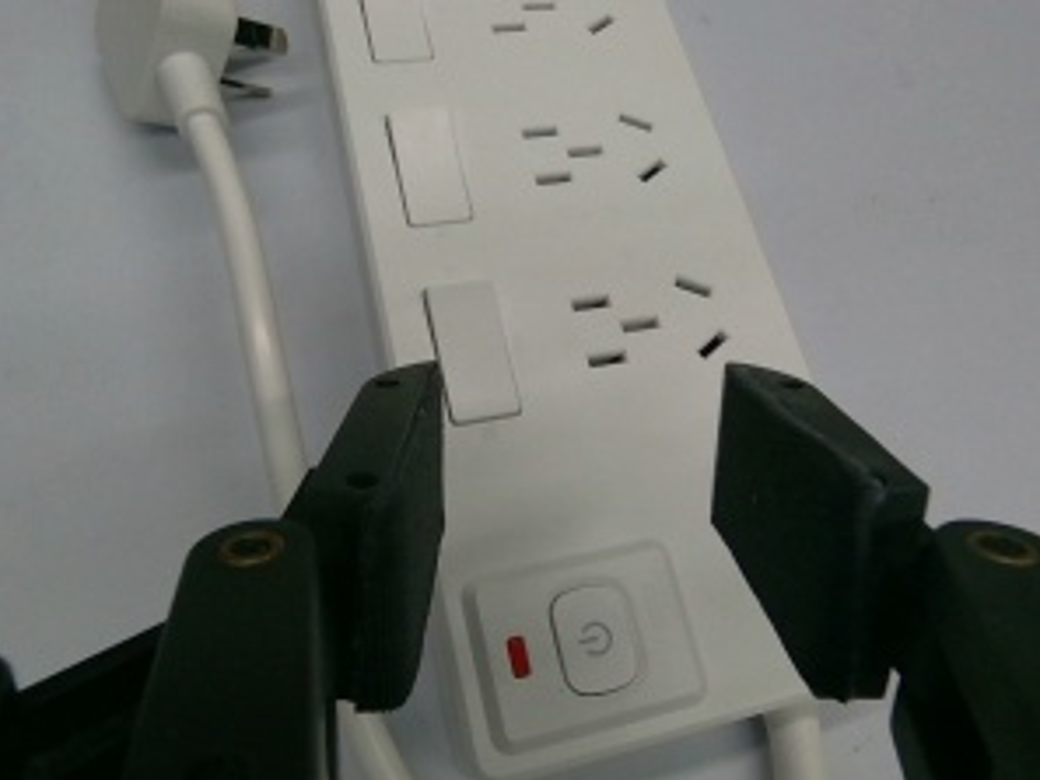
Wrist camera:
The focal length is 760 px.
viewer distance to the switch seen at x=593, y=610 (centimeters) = 13.2
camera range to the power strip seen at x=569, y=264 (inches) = 6.3
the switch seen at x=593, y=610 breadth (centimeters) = 1.4
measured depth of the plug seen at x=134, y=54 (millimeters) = 167
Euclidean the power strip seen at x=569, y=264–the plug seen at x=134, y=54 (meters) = 0.107
